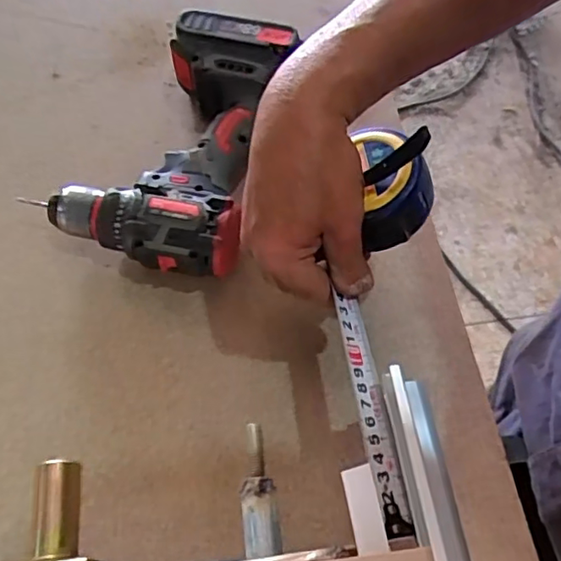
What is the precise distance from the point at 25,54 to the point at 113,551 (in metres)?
0.483

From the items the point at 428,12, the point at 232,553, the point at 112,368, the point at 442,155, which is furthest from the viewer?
the point at 442,155

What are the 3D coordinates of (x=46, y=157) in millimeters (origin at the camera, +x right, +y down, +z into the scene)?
(-204, -107, 496)

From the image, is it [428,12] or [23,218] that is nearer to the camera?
[428,12]

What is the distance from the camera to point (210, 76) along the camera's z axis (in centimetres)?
47.0

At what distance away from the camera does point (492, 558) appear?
13.88 inches

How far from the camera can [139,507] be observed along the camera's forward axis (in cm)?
36.3

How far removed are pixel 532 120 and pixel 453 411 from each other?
1.718 m

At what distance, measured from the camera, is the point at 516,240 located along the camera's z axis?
161.1 centimetres

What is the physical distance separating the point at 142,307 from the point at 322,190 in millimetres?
191

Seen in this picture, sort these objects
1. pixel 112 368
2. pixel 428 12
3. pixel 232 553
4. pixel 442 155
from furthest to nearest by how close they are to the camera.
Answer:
pixel 442 155 → pixel 112 368 → pixel 232 553 → pixel 428 12

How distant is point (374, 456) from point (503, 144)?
1723 millimetres

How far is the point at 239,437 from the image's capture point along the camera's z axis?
1.272ft

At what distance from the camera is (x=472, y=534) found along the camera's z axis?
0.358 m

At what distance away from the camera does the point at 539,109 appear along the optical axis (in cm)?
184.9

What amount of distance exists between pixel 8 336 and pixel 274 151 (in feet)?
0.844

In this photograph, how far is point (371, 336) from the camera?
1.404 ft

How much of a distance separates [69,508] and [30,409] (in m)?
0.119

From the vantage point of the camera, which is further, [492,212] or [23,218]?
[492,212]

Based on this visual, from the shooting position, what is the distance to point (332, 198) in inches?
12.41

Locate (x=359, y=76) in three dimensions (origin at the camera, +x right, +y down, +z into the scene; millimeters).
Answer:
(42, -109, 308)

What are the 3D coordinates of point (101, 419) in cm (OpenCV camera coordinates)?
(-12.3, 9.5, 38.9)

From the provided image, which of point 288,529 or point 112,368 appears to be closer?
point 288,529
